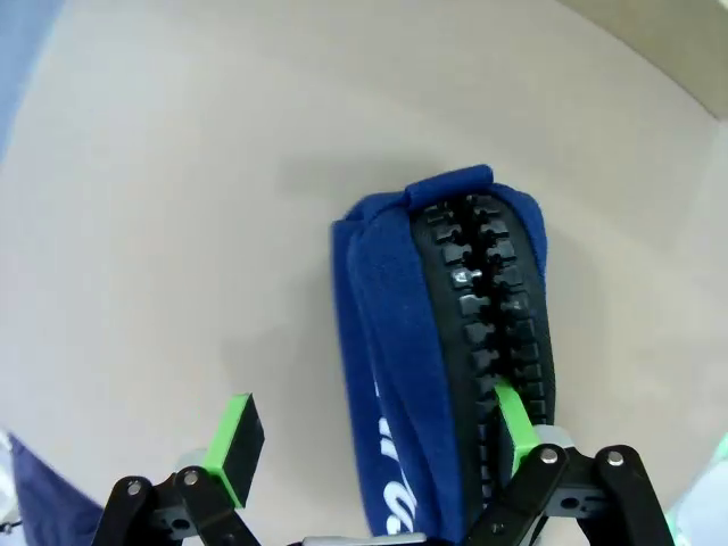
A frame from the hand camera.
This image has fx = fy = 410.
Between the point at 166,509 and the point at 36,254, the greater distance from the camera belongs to the point at 36,254.
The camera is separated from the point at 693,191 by 190mm.
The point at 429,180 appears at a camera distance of 143mm.
